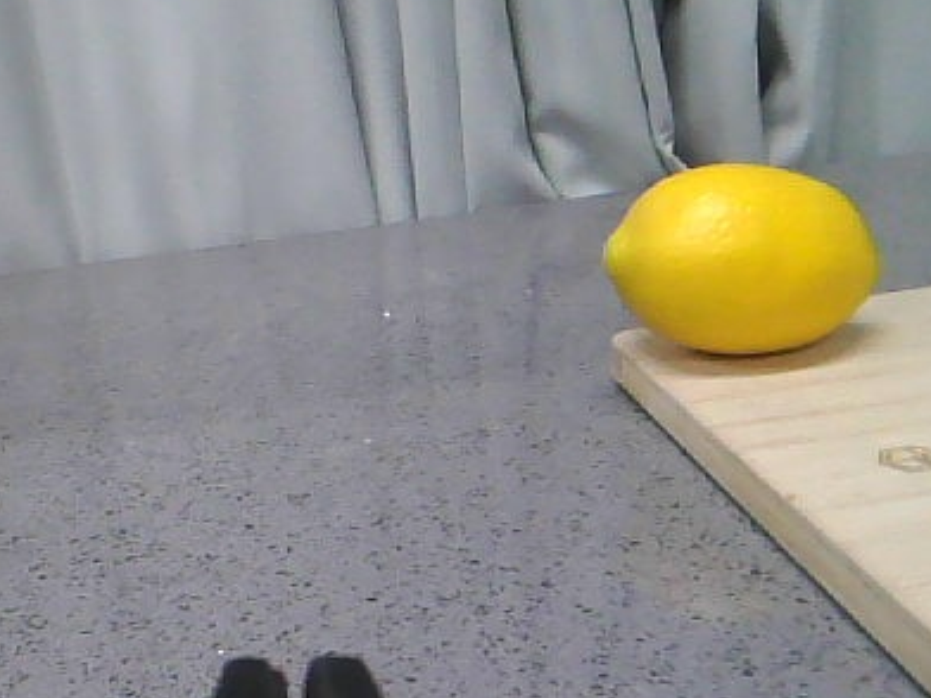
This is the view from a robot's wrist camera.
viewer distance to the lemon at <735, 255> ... 371 millimetres
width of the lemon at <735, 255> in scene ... 61 millimetres
